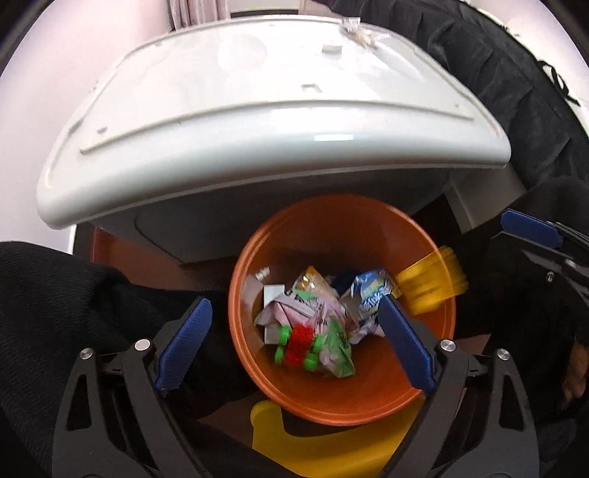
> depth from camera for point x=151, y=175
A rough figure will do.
around 5 in
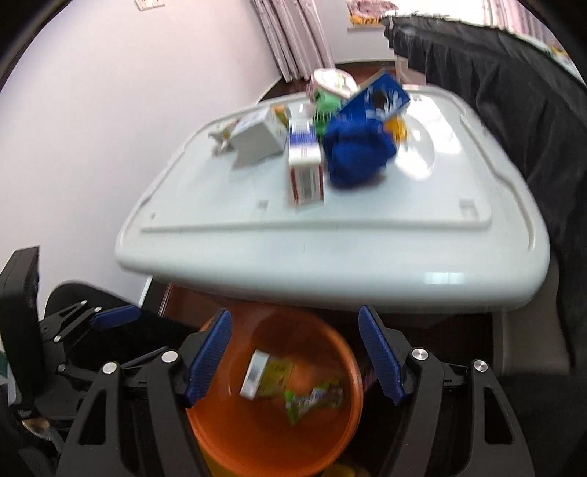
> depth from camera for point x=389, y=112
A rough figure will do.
around 8 in
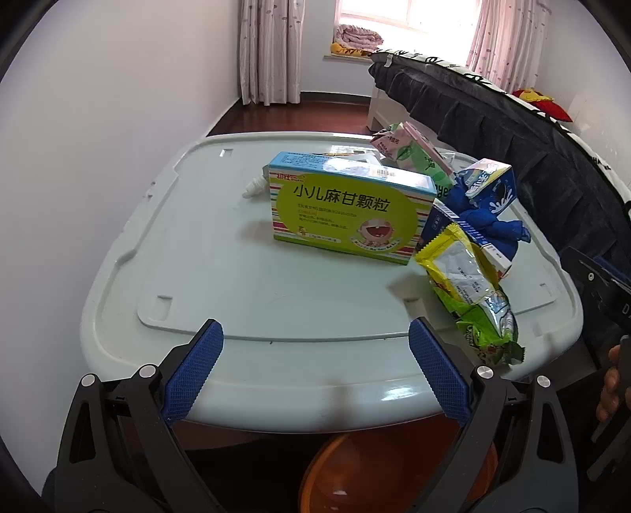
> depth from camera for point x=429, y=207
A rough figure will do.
around 7 in
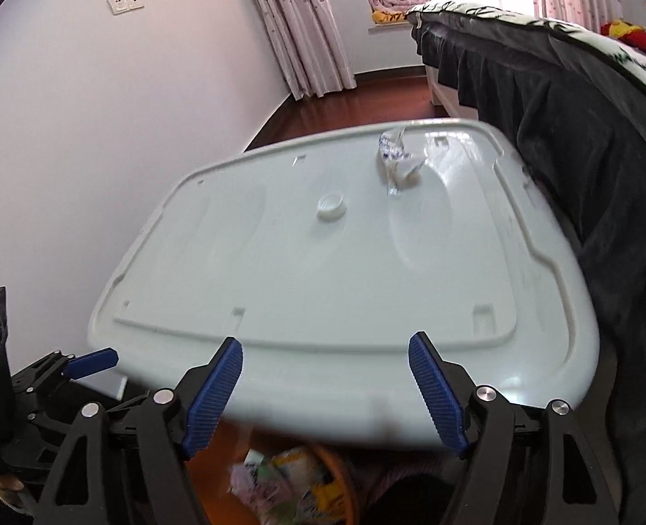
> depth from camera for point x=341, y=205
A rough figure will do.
around 13 in
